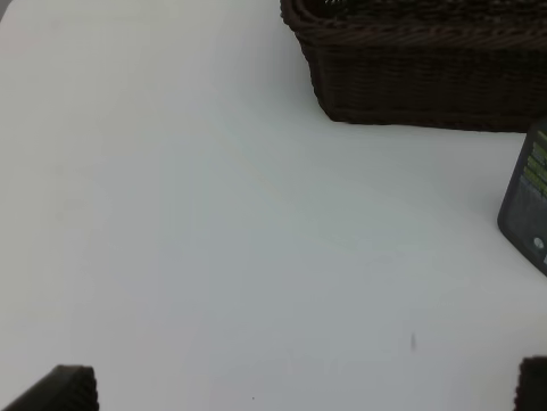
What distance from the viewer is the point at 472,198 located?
507 mm

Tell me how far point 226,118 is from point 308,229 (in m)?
0.131

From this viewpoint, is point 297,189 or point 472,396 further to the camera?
point 297,189

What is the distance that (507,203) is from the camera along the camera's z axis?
46.4cm

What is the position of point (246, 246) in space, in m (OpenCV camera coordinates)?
(-0.019, 0.028, 0.475)

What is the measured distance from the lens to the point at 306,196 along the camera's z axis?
50.7 cm

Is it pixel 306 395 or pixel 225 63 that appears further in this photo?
pixel 225 63

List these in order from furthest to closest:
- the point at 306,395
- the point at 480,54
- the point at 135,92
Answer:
1. the point at 135,92
2. the point at 480,54
3. the point at 306,395

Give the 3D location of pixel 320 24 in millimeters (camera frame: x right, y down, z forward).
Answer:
(32, -123, 470)

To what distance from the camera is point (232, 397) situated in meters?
0.403

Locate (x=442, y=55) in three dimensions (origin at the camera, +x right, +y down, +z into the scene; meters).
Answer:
(0.118, -0.105, 0.482)

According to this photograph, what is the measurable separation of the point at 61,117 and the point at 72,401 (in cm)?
48.1

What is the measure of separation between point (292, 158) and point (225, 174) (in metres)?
0.054

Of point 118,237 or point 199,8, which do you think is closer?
point 118,237

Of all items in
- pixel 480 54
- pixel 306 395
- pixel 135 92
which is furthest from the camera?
pixel 135 92

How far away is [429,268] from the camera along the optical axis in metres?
0.465

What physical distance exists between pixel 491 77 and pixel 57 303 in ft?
1.109

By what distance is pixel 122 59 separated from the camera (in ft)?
2.000

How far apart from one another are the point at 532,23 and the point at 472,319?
13.59 inches

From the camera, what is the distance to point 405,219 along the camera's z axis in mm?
493

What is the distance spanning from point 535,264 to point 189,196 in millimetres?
246

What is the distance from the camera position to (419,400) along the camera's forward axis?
40.4 cm

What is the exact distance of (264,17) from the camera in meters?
0.654
